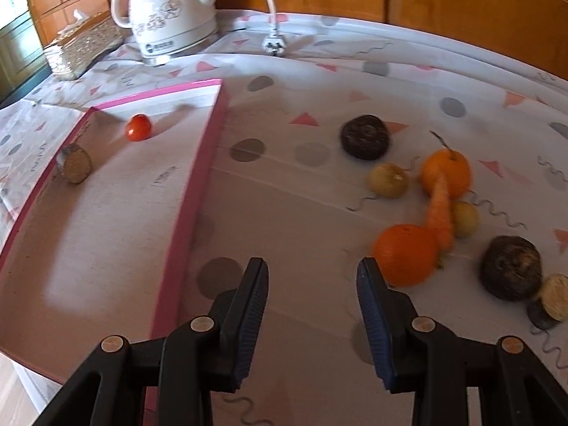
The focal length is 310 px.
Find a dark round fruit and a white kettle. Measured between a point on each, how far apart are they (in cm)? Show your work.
Dark round fruit: pixel (363, 136), depth ≈ 24.1 cm
White kettle: pixel (173, 10), depth ≈ 37.6 cm
Difference in the image plane ≈ 33.7 cm
Depth difference = 37.6 - 24.1 = 13.5 cm
Straight-line distance = √(difference in the image plane² + depth difference²) = √(33.7² + 13.5²) = 36.3 cm
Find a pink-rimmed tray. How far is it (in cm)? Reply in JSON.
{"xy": [92, 260], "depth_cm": 18.5}
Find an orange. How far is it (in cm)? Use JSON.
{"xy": [405, 249], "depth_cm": 16.1}
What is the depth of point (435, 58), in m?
0.36
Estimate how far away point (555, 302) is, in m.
0.13
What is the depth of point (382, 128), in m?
0.25
